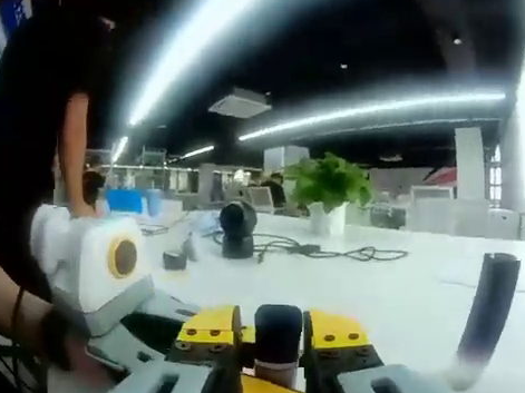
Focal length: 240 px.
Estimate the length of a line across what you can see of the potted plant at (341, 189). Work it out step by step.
True size ≈ 26.9 cm
Edges: (300, 204), (368, 180)
Apparent size = sqrt((368 - 300)^2 + (204 - 180)^2) = 72 px
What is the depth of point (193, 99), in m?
3.62
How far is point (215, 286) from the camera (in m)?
0.37
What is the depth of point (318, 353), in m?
0.07
